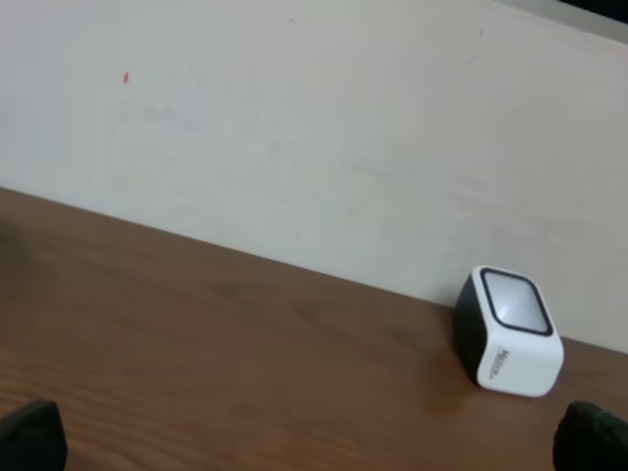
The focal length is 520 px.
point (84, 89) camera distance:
0.554 m.
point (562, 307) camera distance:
0.658 m.
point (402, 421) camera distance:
0.434 m.
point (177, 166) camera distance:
0.585 m.
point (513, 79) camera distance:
0.546 m.
